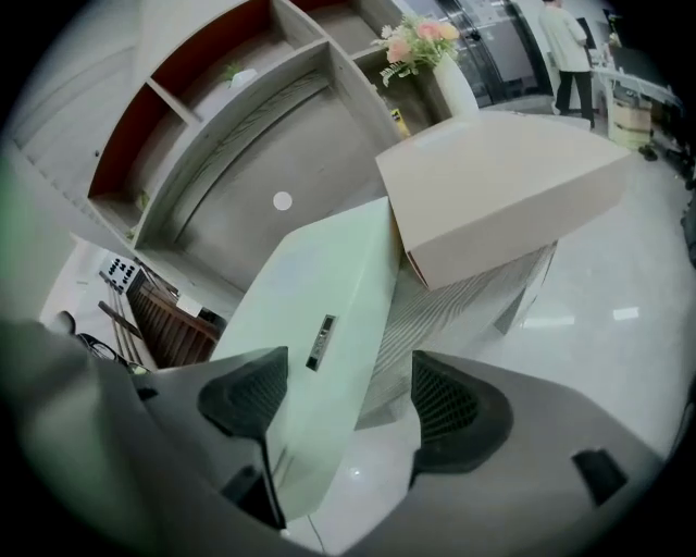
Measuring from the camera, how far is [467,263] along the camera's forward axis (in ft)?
0.354

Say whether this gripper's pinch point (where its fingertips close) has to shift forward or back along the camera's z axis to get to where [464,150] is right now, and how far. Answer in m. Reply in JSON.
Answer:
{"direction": "forward", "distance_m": 0.022}

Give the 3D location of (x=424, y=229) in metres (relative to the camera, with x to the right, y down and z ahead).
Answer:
(0.053, -0.029, 0.104)

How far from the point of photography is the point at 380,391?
0.111m

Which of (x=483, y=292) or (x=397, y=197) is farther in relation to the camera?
(x=397, y=197)

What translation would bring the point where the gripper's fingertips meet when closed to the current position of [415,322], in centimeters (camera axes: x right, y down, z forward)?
(6.5, -1.1, 2.2)

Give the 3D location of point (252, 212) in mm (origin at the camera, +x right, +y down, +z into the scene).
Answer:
(-255, -162, 397)

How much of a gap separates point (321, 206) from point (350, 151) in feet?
0.575

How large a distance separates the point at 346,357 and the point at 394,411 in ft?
0.188

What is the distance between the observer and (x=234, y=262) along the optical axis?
0.443 m

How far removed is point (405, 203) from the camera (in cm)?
13.7

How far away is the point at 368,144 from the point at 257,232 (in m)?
0.404

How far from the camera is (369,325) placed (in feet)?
0.406

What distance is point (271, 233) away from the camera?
443 mm

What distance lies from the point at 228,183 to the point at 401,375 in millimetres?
513

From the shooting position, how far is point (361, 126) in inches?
14.08

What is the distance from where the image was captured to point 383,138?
0.340 meters

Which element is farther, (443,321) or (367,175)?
(367,175)

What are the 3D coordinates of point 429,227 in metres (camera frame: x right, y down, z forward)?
(0.056, -0.030, 0.102)

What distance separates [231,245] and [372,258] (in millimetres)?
459

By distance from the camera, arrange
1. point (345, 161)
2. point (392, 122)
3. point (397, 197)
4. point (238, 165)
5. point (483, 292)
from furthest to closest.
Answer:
1. point (345, 161)
2. point (238, 165)
3. point (392, 122)
4. point (397, 197)
5. point (483, 292)

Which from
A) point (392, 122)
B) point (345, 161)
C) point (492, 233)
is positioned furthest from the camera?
point (345, 161)

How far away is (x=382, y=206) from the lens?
16.4 cm

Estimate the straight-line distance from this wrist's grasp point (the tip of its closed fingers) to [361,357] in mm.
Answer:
22

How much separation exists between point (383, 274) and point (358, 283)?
0.130 feet

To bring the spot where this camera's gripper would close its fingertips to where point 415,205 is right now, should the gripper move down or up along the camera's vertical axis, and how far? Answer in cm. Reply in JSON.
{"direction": "up", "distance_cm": 10.9}

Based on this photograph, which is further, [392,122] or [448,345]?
[392,122]
